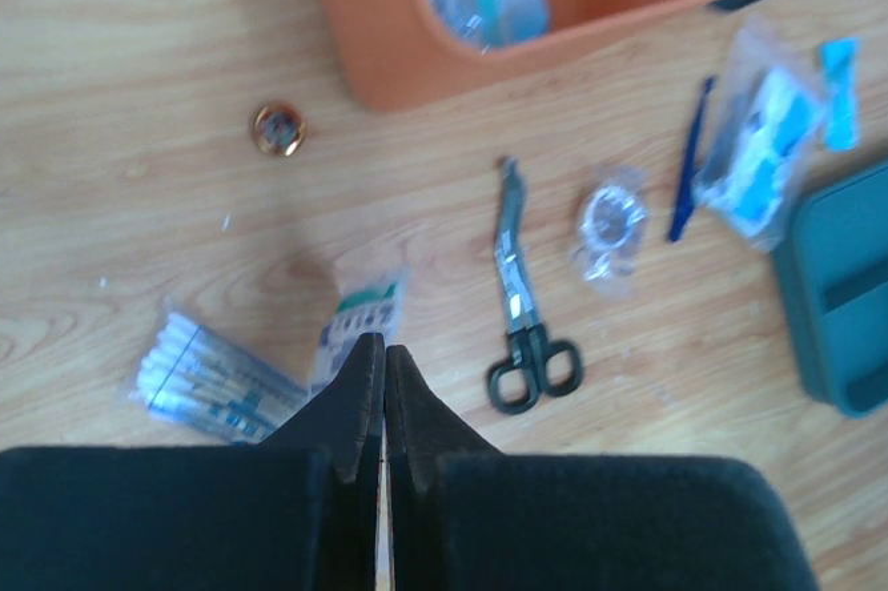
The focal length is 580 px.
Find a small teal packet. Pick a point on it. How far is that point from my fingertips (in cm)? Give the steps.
Where the fingertips would meet: at (382, 349), depth ~ 14.9 cm
Small teal packet: at (839, 51), depth ~ 38.2 cm
Ahead = object depth - fingertip depth = 38.2 - 14.9 = 23.3 cm
Right of the fingertips ~ 30.7 cm
Down from the fingertips ~ -17.1 cm
Distance = sqrt(ahead**2 + right**2 + down**2) = sqrt(23.3**2 + 30.7**2 + (-17.1)**2) = 42.2 cm
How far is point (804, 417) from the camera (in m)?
0.405
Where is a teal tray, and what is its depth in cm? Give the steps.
Pixel: (855, 257)
Opposite edges: (856, 176), (856, 417)
Apparent size = 417 - 176 = 241 px
Actual size ~ 16.7 cm
Depth = focal length * actual size / apparent size = 580 * 16.7 / 241 = 40.2 cm
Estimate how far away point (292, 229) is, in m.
0.296
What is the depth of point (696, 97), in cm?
36.0
